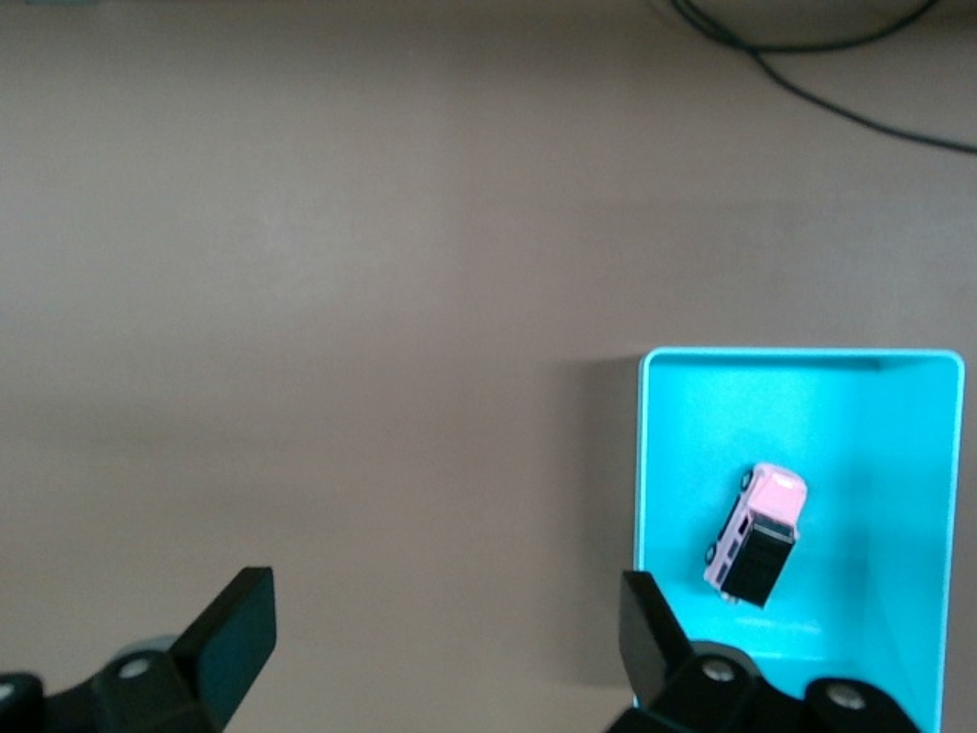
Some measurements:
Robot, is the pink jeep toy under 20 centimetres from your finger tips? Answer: No.
